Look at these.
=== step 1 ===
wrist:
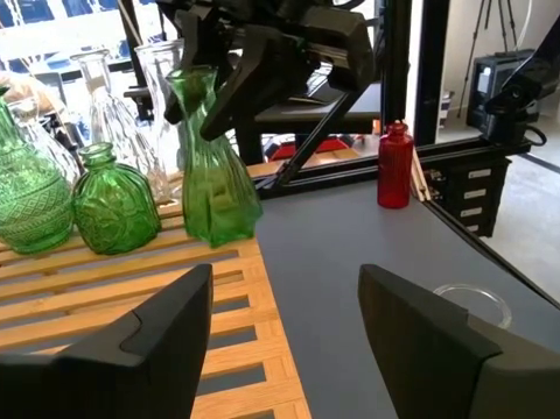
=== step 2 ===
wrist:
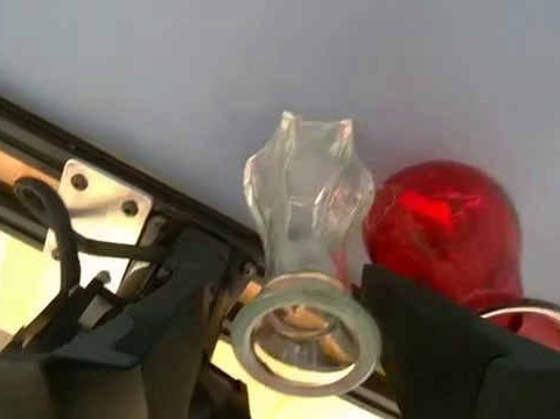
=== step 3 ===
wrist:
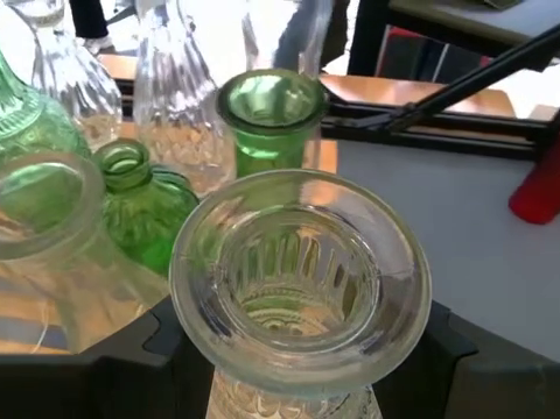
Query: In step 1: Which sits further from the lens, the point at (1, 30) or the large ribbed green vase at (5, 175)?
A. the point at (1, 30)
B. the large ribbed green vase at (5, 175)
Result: A.
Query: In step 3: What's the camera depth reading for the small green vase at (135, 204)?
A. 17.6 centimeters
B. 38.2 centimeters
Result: A.
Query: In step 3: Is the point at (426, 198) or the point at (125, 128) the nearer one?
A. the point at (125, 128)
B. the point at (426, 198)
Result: A.
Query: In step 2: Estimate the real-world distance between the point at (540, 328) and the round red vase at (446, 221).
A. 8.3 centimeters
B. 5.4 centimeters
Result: B.
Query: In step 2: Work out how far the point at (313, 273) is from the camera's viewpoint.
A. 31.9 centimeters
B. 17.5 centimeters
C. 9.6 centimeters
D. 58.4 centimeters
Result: C.
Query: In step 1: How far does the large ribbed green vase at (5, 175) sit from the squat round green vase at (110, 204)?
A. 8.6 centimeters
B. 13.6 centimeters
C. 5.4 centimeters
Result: A.
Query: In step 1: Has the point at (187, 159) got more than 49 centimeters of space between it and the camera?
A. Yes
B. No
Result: B.
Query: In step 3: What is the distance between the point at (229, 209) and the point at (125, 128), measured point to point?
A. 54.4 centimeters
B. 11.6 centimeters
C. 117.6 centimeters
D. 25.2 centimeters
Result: D.
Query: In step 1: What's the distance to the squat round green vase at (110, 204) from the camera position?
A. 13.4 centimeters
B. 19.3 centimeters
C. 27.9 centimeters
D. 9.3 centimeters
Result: C.
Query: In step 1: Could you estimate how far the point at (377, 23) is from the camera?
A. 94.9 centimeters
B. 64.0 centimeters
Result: B.
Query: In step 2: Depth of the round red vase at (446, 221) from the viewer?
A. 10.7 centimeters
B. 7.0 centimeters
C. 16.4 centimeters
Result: C.
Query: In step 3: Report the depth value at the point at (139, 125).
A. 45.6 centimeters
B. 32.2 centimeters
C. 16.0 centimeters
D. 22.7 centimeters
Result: D.
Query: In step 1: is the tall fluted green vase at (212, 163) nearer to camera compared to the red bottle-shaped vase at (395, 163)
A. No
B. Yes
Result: B.
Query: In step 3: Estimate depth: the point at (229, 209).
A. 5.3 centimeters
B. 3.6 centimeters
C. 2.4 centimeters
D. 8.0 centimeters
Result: D.
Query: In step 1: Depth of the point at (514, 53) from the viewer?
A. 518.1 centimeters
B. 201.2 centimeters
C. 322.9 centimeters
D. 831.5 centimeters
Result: C.
